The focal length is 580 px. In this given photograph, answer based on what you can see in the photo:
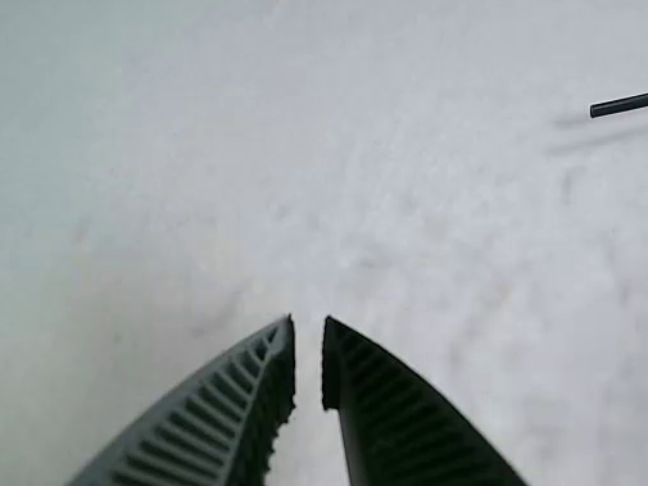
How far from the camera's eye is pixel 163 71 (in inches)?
10.27

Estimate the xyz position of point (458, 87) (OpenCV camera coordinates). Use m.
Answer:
(0.055, -0.064, 0.239)

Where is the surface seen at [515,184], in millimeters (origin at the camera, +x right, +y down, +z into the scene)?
(70, -22, 216)

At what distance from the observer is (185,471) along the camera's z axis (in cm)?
8.4

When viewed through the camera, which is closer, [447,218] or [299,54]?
[447,218]

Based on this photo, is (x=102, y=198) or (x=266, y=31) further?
(x=266, y=31)

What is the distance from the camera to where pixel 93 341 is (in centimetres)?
20.4

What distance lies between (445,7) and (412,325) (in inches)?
5.94

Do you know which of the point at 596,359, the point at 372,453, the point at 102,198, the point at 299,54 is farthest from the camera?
the point at 299,54

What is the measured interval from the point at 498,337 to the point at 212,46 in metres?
0.18

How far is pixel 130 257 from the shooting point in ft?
0.72

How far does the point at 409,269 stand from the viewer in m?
0.20

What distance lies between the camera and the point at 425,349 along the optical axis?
0.627 feet

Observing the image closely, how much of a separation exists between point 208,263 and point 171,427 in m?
0.12

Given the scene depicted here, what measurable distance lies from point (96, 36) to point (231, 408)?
23.7 cm

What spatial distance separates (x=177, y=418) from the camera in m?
0.10

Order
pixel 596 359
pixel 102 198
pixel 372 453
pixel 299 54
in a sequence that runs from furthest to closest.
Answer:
pixel 299 54 → pixel 102 198 → pixel 596 359 → pixel 372 453

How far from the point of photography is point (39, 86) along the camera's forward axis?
0.867ft

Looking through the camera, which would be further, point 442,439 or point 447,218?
point 447,218

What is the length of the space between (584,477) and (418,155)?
0.12 m

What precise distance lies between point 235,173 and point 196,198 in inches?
0.71

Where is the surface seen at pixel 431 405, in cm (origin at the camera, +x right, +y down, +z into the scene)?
(1.9, 2.8, 10.2)

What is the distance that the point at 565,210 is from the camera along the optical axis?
0.21 m
